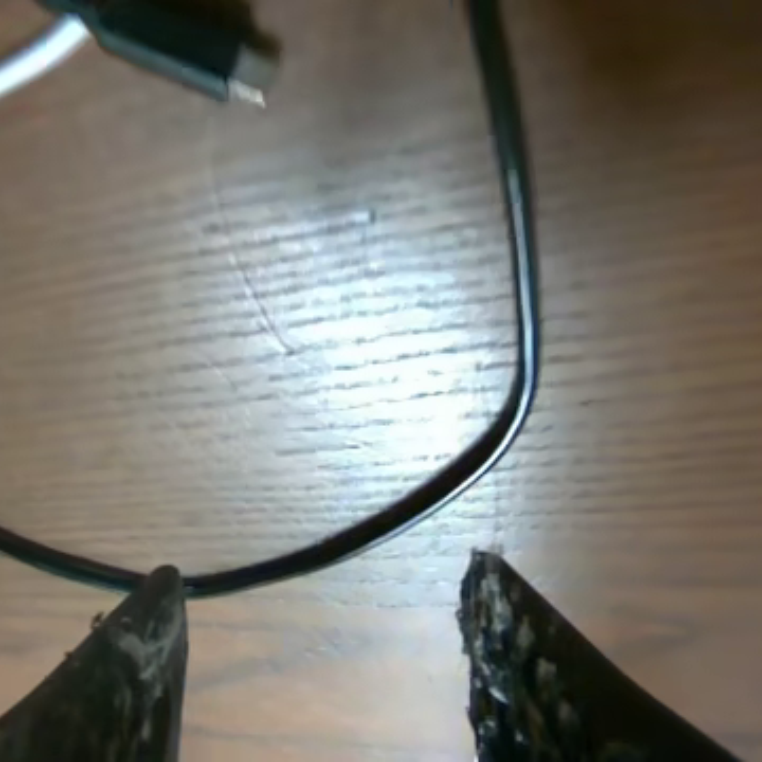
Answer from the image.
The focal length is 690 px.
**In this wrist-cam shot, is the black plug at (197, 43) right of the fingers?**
No.

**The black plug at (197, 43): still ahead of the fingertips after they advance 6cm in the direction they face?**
No.

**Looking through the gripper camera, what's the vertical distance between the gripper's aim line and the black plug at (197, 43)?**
Up by 7.4cm.

